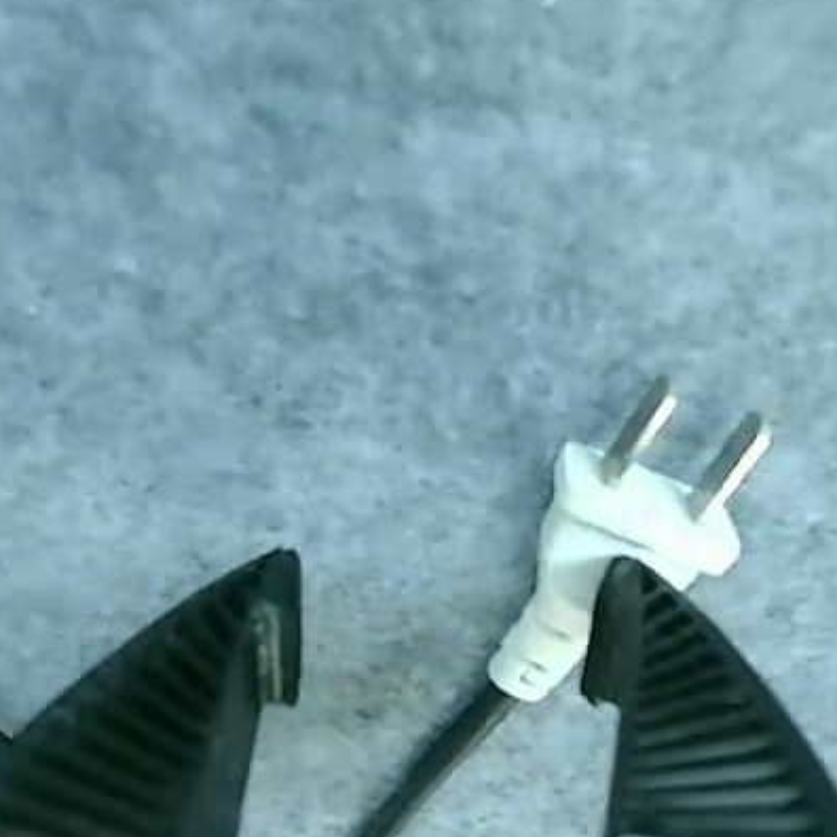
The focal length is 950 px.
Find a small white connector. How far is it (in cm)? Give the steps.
Pixel: (616, 508)
Edge pixels: (543, 522), (699, 573)
Size in the image = sqrt((699 - 543)^2 + (573 - 522)^2) = 164 px
Real size ≈ 2.1 cm
Depth = focal length * real size / size in the image = 950 * 2.1 / 164 = 12.2 cm
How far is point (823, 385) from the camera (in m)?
0.12
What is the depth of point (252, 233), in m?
0.11
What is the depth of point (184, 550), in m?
0.13
